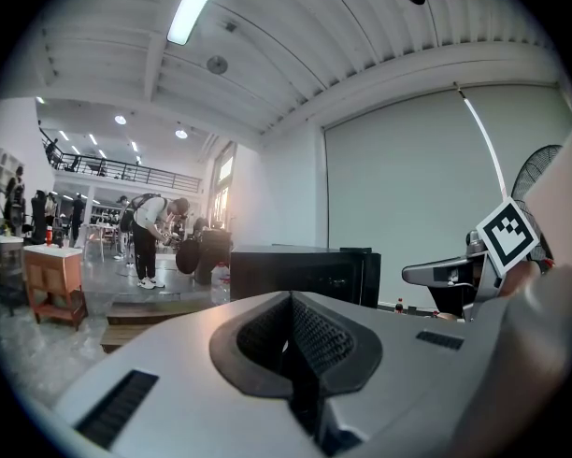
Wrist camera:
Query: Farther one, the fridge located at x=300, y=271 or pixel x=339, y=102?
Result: Looks like pixel x=339, y=102.
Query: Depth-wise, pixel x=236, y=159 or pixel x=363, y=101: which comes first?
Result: That's pixel x=363, y=101.
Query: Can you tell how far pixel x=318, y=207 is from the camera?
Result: Approximately 1.60m.
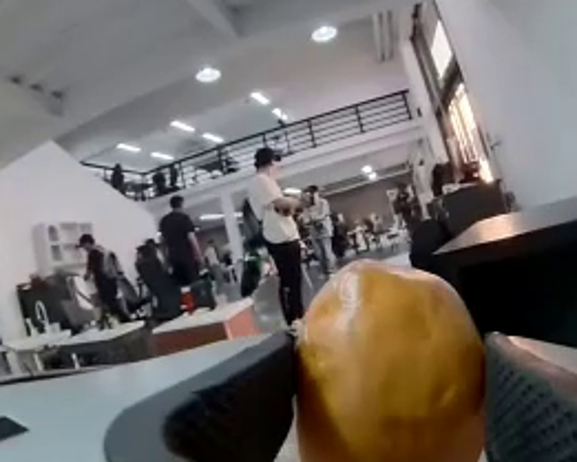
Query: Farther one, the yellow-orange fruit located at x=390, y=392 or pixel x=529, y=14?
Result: Looks like pixel x=529, y=14.
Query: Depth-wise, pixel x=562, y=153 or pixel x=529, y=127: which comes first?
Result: That's pixel x=562, y=153.
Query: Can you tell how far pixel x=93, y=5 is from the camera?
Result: Approximately 1.95m.
